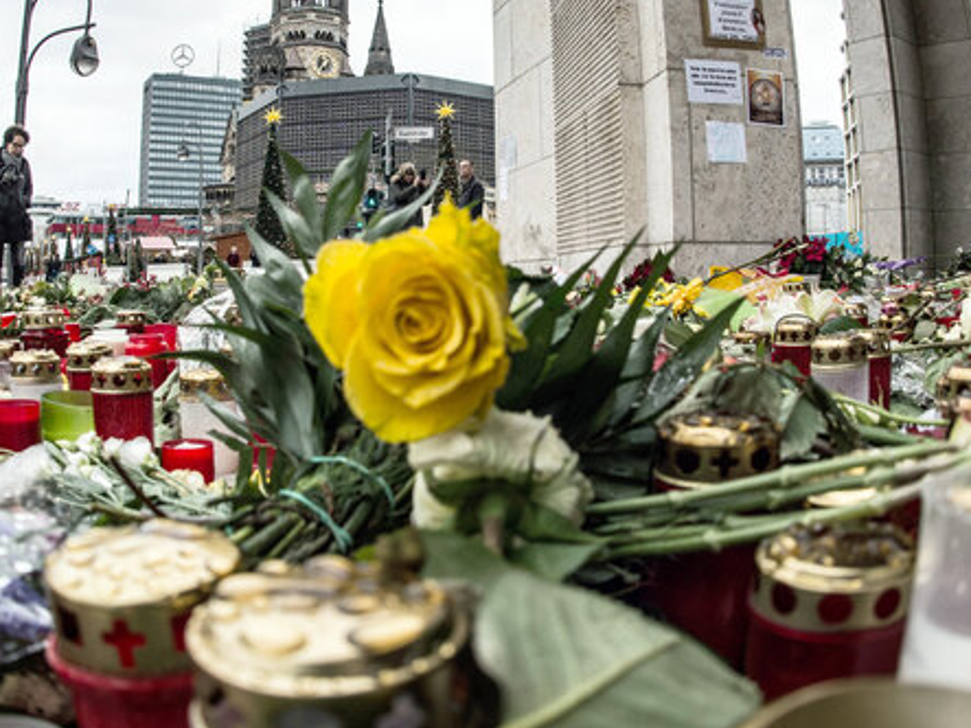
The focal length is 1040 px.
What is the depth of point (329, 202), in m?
0.543
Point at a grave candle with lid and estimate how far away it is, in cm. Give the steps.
Pixel: (829, 606)
Endpoints: (757, 683), (897, 529)
Size in the image = √((897 - 757)² + (683 - 529)²) = 208 px
Physical size ≈ 7.6 cm
Depth = focal length · physical size / size in the image = 1040 · 7.6 / 208 = 38.0 cm
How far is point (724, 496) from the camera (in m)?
0.419
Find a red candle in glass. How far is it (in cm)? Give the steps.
Pixel: (717, 571)
Endpoints: (704, 645), (713, 415)
Size in the image = √((713 - 704)² + (645 - 415)²) = 230 px
Physical size ≈ 9.5 cm
Depth = focal length · physical size / size in the image = 1040 · 9.5 / 230 = 43.0 cm
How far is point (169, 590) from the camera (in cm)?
36.2
